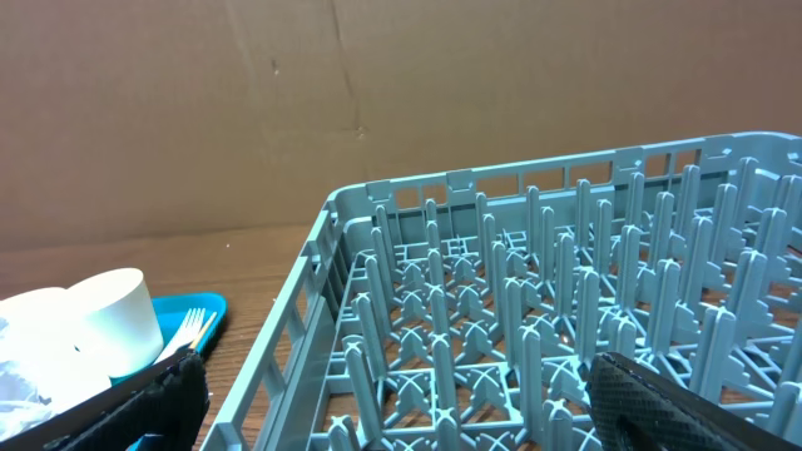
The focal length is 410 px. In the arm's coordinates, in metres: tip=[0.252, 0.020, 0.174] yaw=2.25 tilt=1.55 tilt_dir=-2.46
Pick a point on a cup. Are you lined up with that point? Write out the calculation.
Cup: pixel (115, 318)
Where the gripper would land if it went straight down: below the picture
Offset right in the picture ≈ -0.267 m
Offset up in the picture ≈ 0.208 m
Picture right, in the arm's axes = (cos(yaw), sin(yaw)) = (cos(2.25), sin(2.25)) = (-0.628, 0.778)
Picture up, in the arm's axes = (-sin(yaw), cos(yaw)) = (-0.778, -0.628)
Move = offset right × picture right + offset up × picture up = -0.267 × (-0.628, 0.778) + 0.208 × (-0.778, -0.628) = (0.006, -0.338) m
Goal = tip + move = (0.252, 0.020) + (0.006, -0.338) = (0.258, -0.318) m
Distance to move = √(0.006² + (-0.338)²) = 0.338 m
Lined up (within 0.02 m)? 0.338 ≥ 0.02, so no
